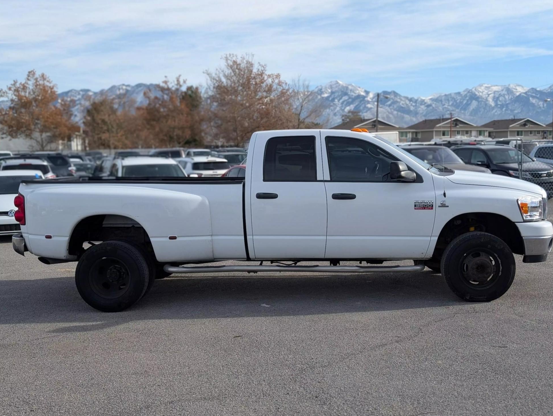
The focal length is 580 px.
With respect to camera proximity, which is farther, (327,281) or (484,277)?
(327,281)

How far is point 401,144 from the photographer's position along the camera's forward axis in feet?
69.2

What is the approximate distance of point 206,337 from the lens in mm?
5571

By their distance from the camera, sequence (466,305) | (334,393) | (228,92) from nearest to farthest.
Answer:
(334,393), (466,305), (228,92)

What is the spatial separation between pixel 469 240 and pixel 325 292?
1.88m

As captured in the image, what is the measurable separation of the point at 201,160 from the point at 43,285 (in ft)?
37.7

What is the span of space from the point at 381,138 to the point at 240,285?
2.67 metres

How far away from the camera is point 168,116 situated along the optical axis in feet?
204

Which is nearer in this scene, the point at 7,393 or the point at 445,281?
the point at 7,393

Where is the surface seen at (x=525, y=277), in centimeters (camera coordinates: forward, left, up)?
(773, -336, -93)

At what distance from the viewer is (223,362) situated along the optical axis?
16.1 feet

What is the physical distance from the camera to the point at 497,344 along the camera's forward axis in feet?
16.9

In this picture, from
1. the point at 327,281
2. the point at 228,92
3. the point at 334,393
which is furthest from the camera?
the point at 228,92

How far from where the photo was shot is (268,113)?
146 ft

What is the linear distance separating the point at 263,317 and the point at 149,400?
2.12 m

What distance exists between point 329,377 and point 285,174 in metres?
2.66

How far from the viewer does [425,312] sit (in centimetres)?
622

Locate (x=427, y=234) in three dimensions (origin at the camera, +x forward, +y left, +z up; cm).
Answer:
(645, -169, -30)

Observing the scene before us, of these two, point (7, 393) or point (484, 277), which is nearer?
point (7, 393)

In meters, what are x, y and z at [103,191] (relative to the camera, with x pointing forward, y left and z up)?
(6.51, 1.95, 0.18)

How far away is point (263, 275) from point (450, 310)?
2911mm

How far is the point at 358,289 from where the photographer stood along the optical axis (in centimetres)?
731

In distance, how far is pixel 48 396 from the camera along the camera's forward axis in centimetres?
434
